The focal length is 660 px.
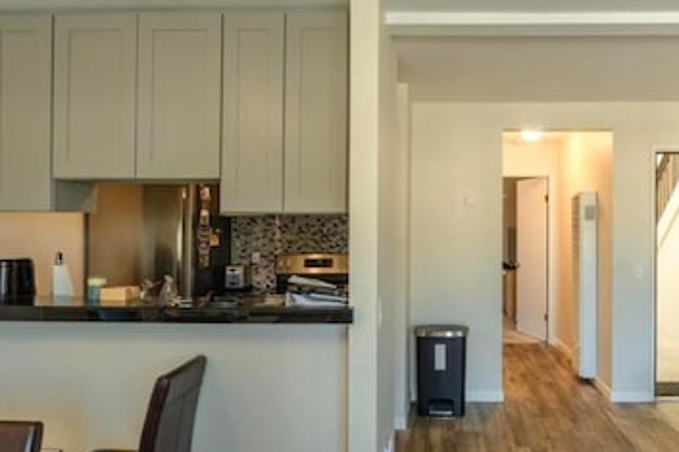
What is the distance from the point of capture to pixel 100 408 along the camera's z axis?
3032 millimetres

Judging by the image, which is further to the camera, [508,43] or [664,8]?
[508,43]

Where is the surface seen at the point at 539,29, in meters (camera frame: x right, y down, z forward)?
(0.95, -0.93, 3.00)

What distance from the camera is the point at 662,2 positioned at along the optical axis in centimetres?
273

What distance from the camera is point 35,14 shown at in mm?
3120

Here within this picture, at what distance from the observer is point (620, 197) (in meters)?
5.15

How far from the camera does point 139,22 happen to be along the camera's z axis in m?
3.06

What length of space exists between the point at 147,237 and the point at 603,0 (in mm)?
2753

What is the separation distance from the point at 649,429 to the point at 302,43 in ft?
11.7

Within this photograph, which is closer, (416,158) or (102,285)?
(102,285)

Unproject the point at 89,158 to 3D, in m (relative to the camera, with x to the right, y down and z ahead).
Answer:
(-1.15, -0.32, 3.12)

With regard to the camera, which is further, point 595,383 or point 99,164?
point 595,383

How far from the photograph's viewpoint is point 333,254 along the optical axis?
469 centimetres

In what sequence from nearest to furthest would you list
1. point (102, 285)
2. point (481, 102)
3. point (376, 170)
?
point (376, 170) → point (102, 285) → point (481, 102)

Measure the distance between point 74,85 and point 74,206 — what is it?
23.9 inches

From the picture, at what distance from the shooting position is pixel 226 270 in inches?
176

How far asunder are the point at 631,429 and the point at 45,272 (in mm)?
3914

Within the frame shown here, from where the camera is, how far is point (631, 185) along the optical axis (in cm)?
513

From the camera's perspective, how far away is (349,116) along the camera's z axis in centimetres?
283

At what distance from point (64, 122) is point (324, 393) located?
1.73m

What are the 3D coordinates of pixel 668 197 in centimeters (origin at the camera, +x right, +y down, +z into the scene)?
(415, -37, 800)

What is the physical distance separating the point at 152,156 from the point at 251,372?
42.2 inches

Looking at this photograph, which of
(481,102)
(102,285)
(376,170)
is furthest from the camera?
(481,102)
